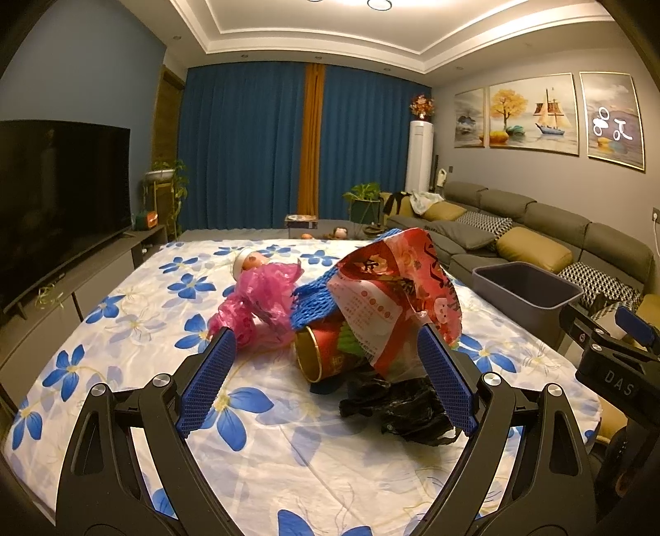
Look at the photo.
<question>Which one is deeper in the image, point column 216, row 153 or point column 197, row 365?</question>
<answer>point column 216, row 153</answer>
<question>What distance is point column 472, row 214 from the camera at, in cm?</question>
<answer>210 cm</answer>
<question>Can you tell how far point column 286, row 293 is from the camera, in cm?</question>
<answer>31 cm</answer>
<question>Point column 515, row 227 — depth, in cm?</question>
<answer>161 cm</answer>
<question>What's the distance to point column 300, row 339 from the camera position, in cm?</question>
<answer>28 cm</answer>
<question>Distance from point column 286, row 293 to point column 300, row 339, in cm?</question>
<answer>6 cm</answer>
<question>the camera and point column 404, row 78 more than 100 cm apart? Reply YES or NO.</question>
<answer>YES</answer>
